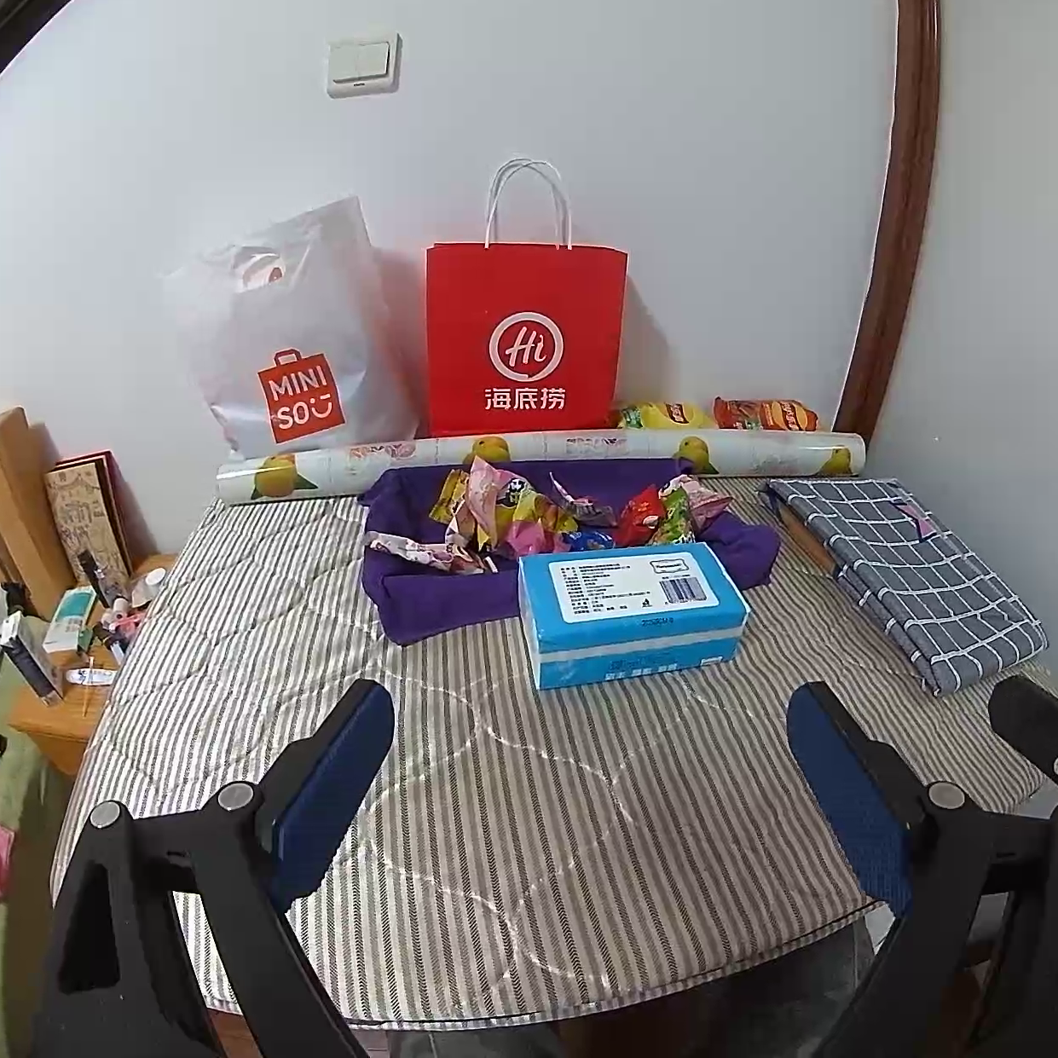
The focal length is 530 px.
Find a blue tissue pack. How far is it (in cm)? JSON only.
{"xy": [639, 609], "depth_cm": 35.8}
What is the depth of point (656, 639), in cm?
36.3
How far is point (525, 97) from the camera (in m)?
0.467
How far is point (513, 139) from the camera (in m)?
0.501
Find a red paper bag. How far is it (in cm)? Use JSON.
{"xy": [525, 320], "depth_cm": 55.2}
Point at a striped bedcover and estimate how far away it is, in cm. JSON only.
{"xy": [573, 852], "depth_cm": 26.2}
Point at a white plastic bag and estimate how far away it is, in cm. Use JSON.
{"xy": [280, 317], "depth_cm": 44.2}
